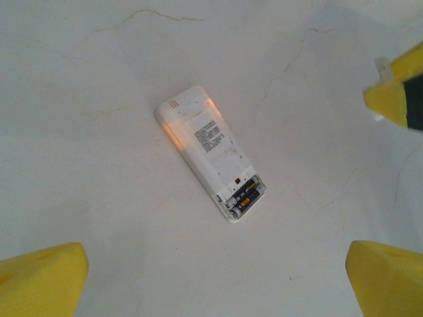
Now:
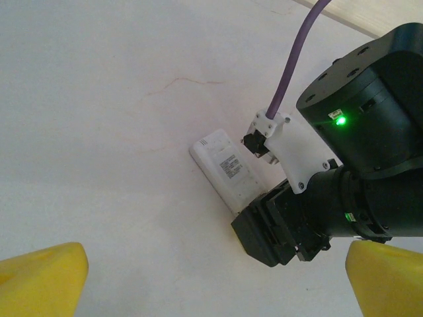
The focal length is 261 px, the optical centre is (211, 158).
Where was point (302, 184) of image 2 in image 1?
moved
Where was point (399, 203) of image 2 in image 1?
moved
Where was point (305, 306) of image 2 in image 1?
[288, 297]
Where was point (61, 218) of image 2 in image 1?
out of view
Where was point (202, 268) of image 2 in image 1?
[168, 265]
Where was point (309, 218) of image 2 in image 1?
moved
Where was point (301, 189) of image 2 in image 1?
moved
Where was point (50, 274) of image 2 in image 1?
on the gripper
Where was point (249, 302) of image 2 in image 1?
[224, 300]
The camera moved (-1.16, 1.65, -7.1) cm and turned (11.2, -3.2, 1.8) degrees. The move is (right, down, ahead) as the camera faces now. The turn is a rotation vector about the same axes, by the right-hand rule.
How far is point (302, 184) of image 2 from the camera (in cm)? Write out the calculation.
In image 1: it moved, so can't triangulate
Depth by eye ≈ 21.9 cm
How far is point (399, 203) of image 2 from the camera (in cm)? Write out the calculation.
In image 1: it moved, so can't triangulate
Depth by eye ≈ 15.5 cm
